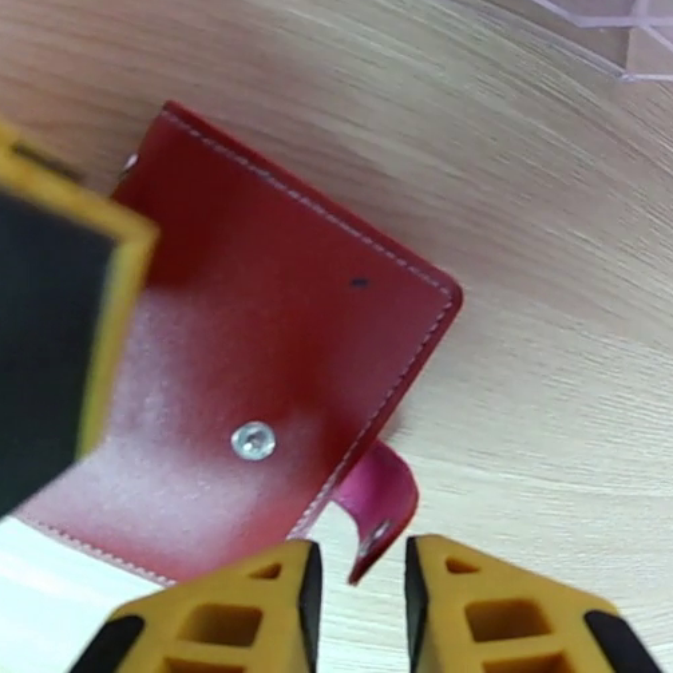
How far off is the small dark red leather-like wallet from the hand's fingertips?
About 49 millimeters.
